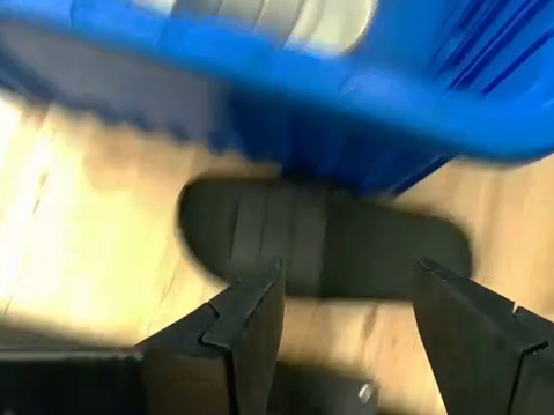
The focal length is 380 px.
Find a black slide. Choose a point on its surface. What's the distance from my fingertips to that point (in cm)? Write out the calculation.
Where the fingertips would meet: at (356, 276), depth ≈ 11.0 cm
Black slide: at (351, 243), depth ≈ 29.7 cm
Ahead = object depth − fingertip depth = 29.7 − 11.0 = 18.7 cm
Right of the fingertips ≈ 1.3 cm
Down from the fingertips ≈ 0.6 cm
Distance = √(ahead² + right² + down²) = √(18.7² + 1.3² + 0.6²) = 18.8 cm
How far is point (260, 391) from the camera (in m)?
0.081
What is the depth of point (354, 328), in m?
0.312
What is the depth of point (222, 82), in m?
0.141
